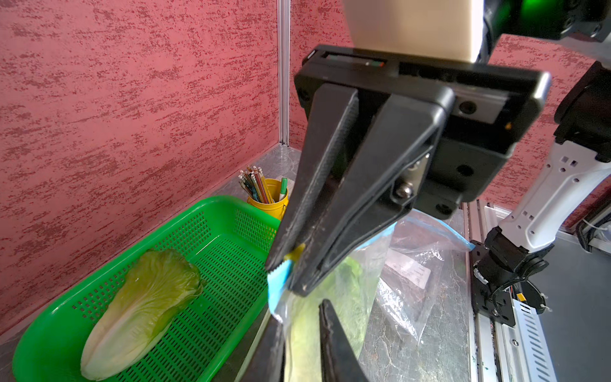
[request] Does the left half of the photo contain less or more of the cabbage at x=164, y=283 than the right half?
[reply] more
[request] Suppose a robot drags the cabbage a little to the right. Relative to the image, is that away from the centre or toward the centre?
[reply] toward the centre
